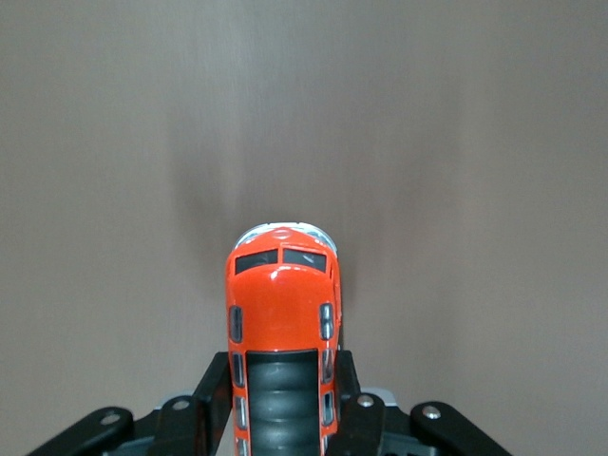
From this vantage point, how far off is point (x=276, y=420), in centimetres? The distance from the camera to point (x=276, y=420) is 14.0 centimetres.
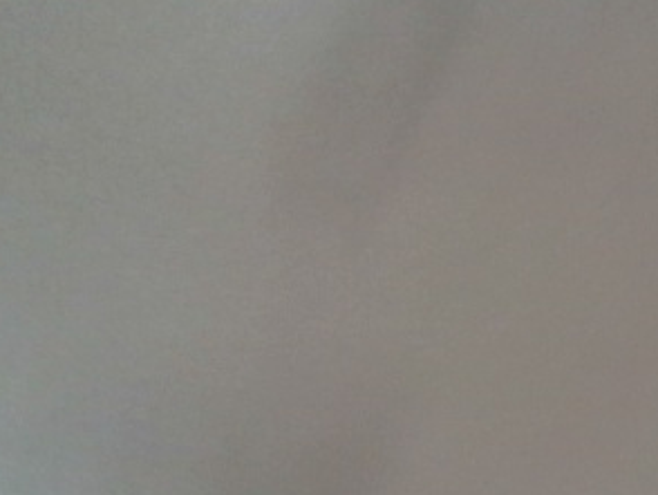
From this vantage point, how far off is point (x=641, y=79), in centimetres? The distance from the camera to point (x=641, y=79) is 32.9 centimetres.
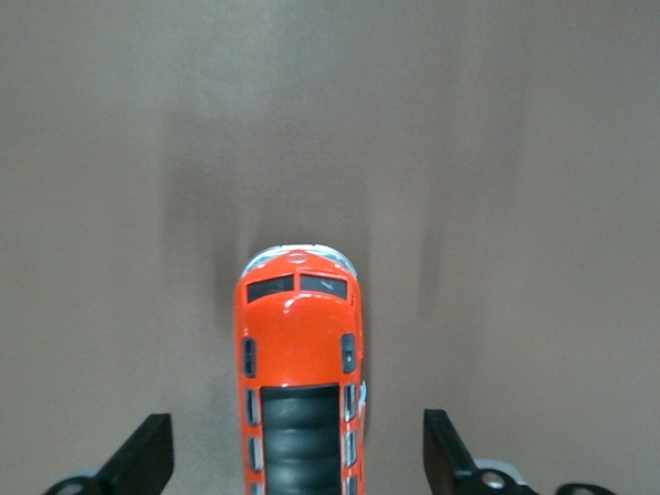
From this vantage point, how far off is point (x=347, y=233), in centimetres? The distance from the camera to point (x=347, y=233) is 19.3 centimetres.
